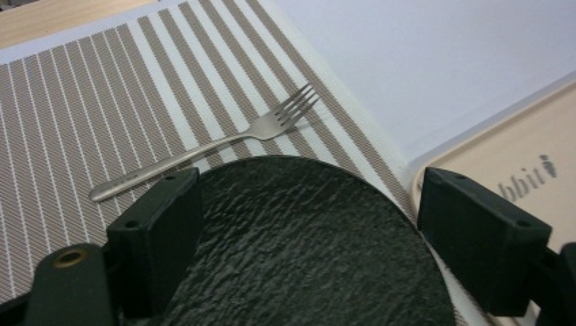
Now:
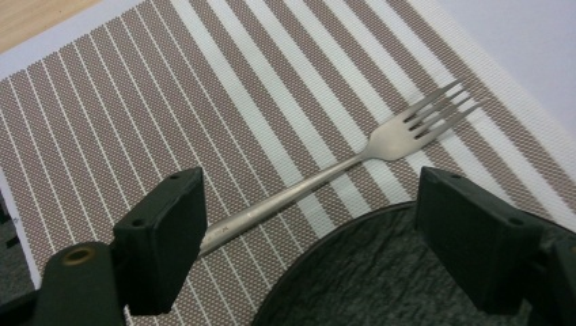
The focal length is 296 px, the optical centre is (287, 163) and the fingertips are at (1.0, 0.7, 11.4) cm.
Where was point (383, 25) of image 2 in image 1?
[263, 42]
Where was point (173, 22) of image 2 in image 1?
[127, 41]
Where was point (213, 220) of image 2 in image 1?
[130, 170]
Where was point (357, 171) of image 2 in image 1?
[239, 145]
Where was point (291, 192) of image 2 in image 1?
[189, 155]
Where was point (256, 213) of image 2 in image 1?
[161, 168]
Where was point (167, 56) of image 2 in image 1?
[119, 63]
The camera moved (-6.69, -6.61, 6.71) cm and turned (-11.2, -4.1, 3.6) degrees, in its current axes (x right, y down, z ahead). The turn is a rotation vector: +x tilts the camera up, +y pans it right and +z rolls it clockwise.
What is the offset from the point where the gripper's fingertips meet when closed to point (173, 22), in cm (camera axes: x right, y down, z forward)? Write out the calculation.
Match in image 1: (127, 41)
Lens distortion: small
Without the rotation = (127, 41) rotated by (11.2, 4.1, -3.6) degrees = (129, -16)
Shift in x = 129 − 173 = -44 px
Pixels from centre = 129 − 287 = -158 px
Depth = (focal length × move right − pixels from centre × move ahead) ÷ shift = (296 × (-6.69) − (-158) × 6.71) ÷ (-44) = (-1980.24 − (-1060.18)) ÷ (-44) = -920.06 ÷ (-44) = 20.9 cm
Right of the camera ≈ -8.2 cm
Down from the camera ≈ -10.1 cm
Offset = (right, down, depth) − fingertips = (-8.2, -10.1, 20.9) − (1.0, 0.7, 11.4) = (-9.2, -10.8, 9.5) cm
Between the fingers? no
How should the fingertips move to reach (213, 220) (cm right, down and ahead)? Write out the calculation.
Match in image 1: (130, 170)
Lens distortion: small
Without the rotation = (130, 170) rotated by (11.2, 4.1, -3.6) degrees = (154, 121)
Shift in y = 121 − 220 = -99 px
Pixels from centre = 121 − 163 = -42 px
Depth = (focal length × move down − pixels from centre × move ahead) ÷ shift = (296 × (-6.61) − (-42) × 6.71) ÷ (-99) = (-1956.56 − (-281.82)) ÷ (-99) = -1674.74 ÷ (-99) = 16.9 cm
Right of the camera = (x − centre x) × depth ÷ focal length = (213 − 287) × 16.9 ÷ 296 = -4.2 cm
Down from the camera = (y − centre y) × depth ÷ focal length = (220 − 163) × 16.9 ÷ 296 = 3.3 cm
Offset = (right, down, depth) − fingertips = (-4.2, 3.3, 16.9) − (1.0, 0.7, 11.4) = (-5.2, 2.6, 5.5) cm
Between the fingers? no
